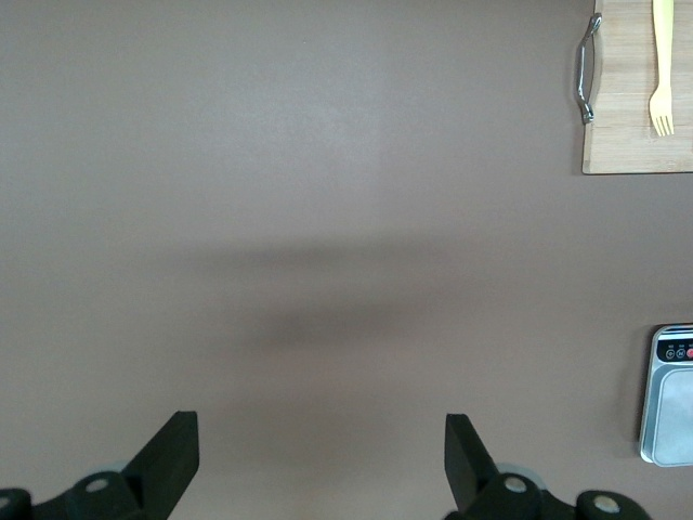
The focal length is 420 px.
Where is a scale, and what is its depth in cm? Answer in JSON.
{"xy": [667, 412], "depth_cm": 55.4}
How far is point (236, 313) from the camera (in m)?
0.517
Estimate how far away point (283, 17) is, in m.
0.452
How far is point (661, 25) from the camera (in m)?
0.473
